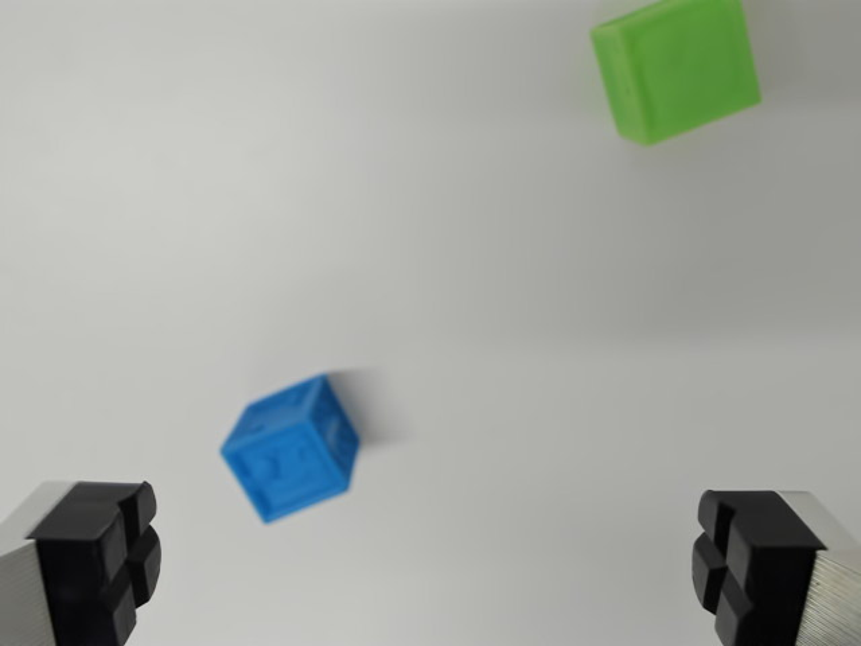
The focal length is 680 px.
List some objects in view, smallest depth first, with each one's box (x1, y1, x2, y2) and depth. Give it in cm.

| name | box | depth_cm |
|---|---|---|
| green cube | [592, 0, 760, 144] | 30.0 |
| blue cube | [222, 375, 359, 522] | 37.5 |

